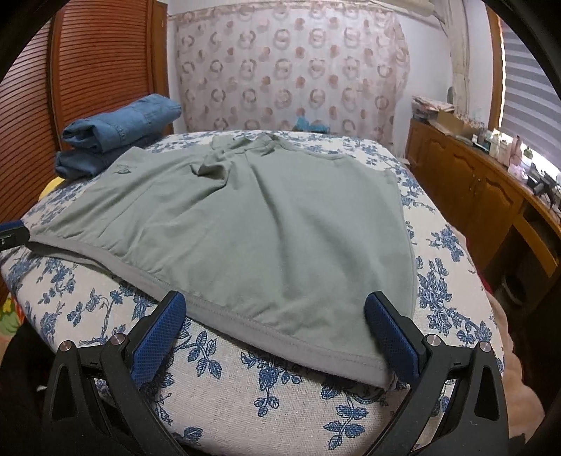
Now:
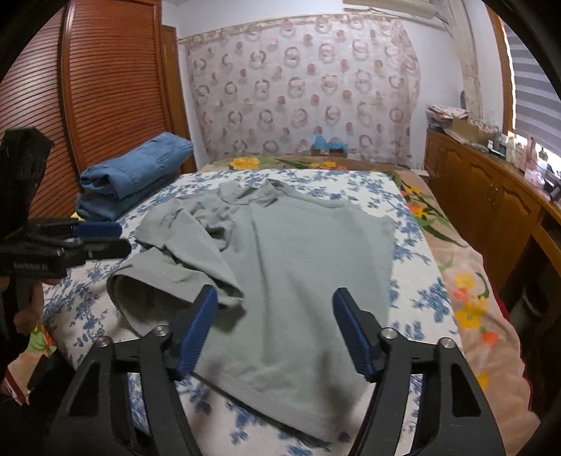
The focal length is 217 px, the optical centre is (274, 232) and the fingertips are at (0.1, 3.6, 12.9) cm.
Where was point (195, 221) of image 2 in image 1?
[185, 166]
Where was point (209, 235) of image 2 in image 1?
[204, 176]
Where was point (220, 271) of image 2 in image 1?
[219, 207]
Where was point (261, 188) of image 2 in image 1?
[256, 139]
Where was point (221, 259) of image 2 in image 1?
[219, 196]
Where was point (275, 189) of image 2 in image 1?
[272, 141]
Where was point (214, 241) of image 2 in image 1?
[210, 181]
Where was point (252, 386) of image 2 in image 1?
[275, 327]
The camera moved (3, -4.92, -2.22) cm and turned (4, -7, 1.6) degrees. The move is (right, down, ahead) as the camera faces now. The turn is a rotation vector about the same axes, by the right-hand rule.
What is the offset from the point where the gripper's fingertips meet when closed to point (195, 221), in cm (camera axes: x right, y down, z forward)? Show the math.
In image 1: (185, 166)
Lens distortion: too large to triangulate
Depth ≈ 26.3 cm
Right of the camera ≈ -10.1 cm
Down from the camera ≈ -1.4 cm
From the fingertips = (right, down, depth) - fingertips = (-10.1, -1.4, 26.3) - (0.1, 3.6, 12.9) = (-10.2, -5.0, 13.4) cm
Would the fingertips close on that exact spot? no
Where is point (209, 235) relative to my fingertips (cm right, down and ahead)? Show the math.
In image 1: (204, 176)
Lens distortion: too large to triangulate
Depth ≈ 24.9 cm
Right of the camera ≈ -7.7 cm
Down from the camera ≈ 0.4 cm
From the fingertips = (right, down, depth) - fingertips = (-7.7, 0.4, 24.9) - (0.1, 3.6, 12.9) = (-7.8, -3.2, 12.0) cm
Would the fingertips close on that exact spot? no
